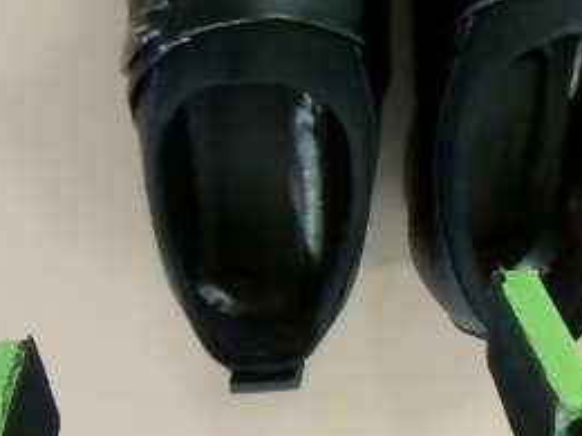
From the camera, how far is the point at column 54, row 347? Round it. 37 centimetres
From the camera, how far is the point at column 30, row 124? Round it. 32 centimetres
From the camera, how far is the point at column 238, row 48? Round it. 20 centimetres
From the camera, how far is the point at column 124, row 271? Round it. 35 centimetres
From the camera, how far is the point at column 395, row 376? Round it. 39 centimetres
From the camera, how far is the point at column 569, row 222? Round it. 28 centimetres
